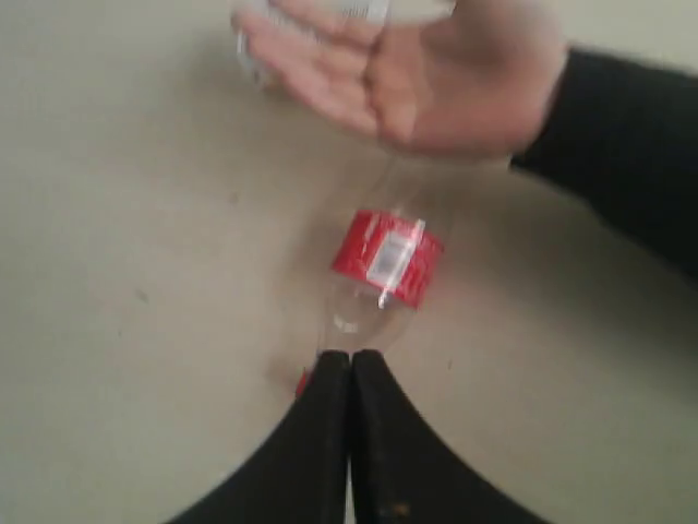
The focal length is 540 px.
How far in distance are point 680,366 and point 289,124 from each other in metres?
0.32

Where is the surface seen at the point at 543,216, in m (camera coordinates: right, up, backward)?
(0.136, 0.017, -0.373)

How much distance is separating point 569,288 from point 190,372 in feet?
0.89

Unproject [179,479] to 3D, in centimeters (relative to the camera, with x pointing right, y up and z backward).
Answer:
(-11.6, -16.5, -37.6)

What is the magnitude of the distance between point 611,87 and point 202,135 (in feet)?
1.06

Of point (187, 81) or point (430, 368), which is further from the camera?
point (187, 81)

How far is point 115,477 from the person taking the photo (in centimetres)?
38.6

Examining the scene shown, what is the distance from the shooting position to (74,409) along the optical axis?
405mm

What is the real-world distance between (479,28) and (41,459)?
1.362ft

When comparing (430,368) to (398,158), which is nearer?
(430,368)

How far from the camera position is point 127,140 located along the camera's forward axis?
47.1 centimetres

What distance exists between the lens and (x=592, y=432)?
0.33 m

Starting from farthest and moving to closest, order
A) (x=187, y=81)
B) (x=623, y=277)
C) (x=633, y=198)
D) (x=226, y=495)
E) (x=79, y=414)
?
(x=187, y=81) > (x=79, y=414) > (x=623, y=277) > (x=633, y=198) > (x=226, y=495)

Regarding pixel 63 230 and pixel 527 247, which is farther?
pixel 63 230

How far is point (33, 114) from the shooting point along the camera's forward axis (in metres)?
0.50

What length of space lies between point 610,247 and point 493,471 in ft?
0.53

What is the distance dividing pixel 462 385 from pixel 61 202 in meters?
0.36

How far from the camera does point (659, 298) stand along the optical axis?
13.52 inches

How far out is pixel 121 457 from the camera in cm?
38.8

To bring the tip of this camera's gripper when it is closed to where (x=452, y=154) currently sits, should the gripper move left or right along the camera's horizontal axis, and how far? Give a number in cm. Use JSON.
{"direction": "right", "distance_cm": 5.4}

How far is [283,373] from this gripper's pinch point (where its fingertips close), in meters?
0.27

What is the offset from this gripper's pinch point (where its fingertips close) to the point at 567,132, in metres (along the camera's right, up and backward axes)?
(0.102, 0.082, -0.128)

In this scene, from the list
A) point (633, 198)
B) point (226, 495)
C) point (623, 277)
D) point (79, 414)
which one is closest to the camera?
point (226, 495)

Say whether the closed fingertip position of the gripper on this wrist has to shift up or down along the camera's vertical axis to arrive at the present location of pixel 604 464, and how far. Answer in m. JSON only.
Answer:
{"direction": "down", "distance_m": 0.102}

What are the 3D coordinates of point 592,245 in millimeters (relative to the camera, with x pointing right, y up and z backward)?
(163, -3, -360)

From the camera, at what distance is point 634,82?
0.24 meters

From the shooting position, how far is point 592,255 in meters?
0.36
